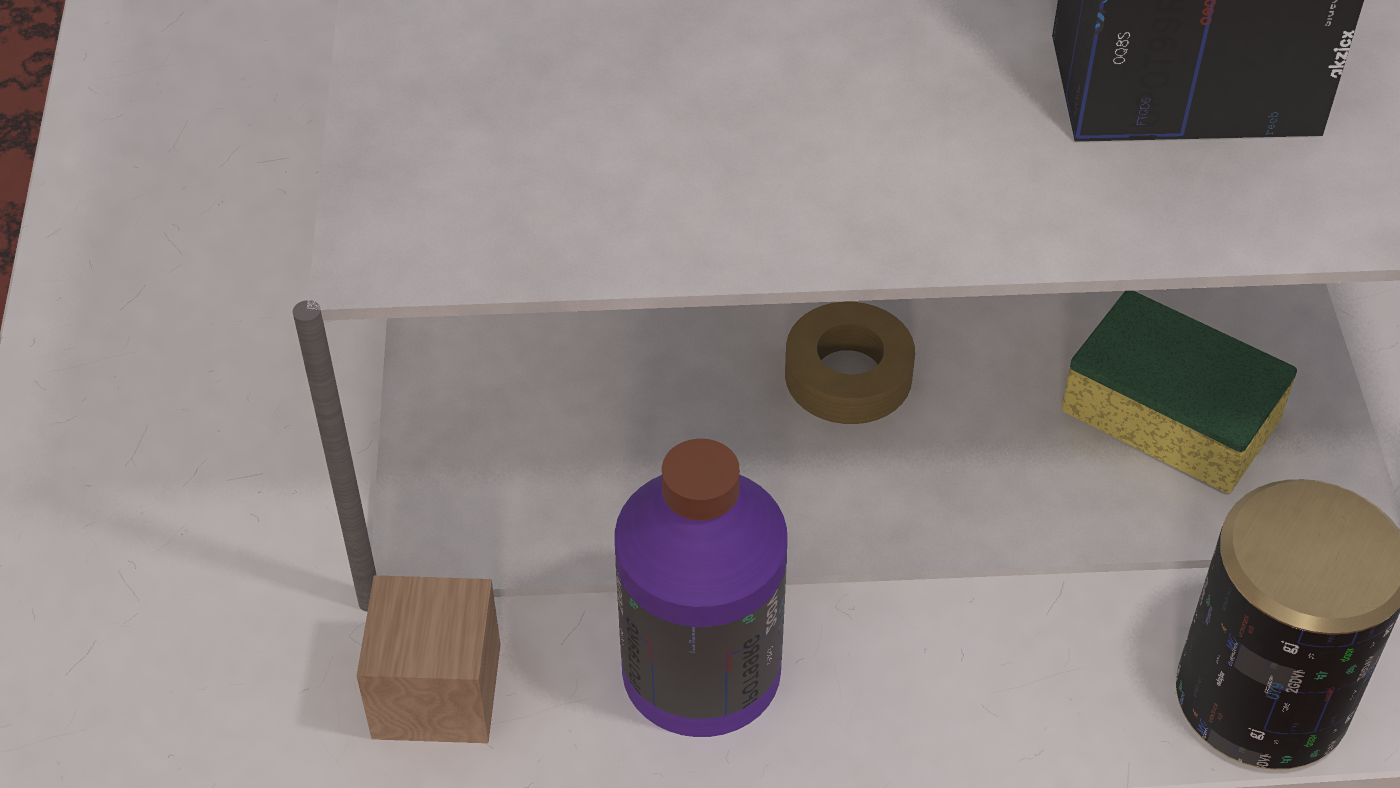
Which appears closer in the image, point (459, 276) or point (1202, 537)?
point (459, 276)

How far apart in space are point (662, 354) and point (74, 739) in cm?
32.5

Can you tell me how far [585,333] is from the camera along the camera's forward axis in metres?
1.023

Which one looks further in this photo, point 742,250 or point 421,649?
point 421,649

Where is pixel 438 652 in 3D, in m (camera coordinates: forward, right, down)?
(0.851, -0.107, 0.106)

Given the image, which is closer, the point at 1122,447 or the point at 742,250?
the point at 742,250

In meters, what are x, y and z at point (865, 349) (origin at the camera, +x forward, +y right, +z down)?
(1.011, 0.080, -0.022)

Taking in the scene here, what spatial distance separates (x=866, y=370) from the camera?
1.007 m

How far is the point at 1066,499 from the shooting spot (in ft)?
3.135

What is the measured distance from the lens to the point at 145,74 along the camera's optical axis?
1.157 meters

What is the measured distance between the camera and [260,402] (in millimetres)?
1003

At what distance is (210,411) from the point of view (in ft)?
3.278

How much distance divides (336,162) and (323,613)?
212 mm

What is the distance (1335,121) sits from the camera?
33.32 inches

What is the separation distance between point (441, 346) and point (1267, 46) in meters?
0.422

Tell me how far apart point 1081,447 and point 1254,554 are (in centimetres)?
17.6

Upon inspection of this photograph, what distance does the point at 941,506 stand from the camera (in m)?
0.953
